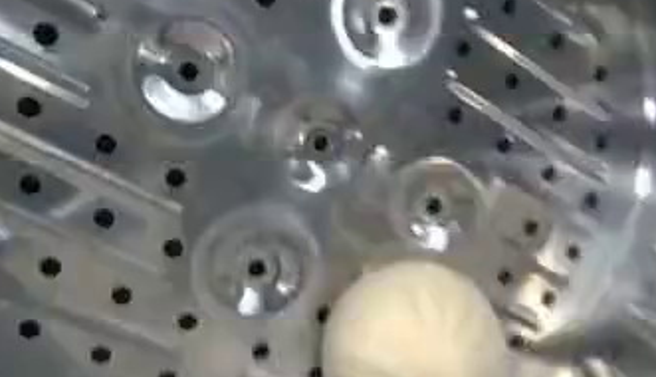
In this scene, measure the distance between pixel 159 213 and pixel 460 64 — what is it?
0.122m

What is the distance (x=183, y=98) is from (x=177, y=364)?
96 millimetres

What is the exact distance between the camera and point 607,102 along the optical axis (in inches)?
10.01

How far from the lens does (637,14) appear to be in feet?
0.816

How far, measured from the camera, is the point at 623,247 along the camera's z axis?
0.259 meters

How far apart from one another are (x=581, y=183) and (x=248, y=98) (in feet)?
0.448

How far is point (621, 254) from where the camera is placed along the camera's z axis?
25.8 cm

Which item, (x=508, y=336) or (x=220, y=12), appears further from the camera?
(x=508, y=336)

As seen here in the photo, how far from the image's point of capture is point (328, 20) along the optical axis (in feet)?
0.765

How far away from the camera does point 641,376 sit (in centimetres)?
21.9

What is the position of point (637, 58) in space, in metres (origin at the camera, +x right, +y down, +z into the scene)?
(0.124, -0.052, 0.252)

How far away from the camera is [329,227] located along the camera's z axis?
24.4 cm

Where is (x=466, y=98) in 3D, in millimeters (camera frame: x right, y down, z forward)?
(53, -34, 246)

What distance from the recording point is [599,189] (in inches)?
10.17

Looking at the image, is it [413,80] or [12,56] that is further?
[413,80]

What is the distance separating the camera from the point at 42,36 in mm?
217

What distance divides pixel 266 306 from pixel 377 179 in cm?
6.3

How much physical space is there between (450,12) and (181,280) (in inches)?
5.45

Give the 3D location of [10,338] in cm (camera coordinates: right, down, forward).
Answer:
(-10.8, 5.2, 22.9)

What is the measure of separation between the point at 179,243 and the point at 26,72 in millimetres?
72
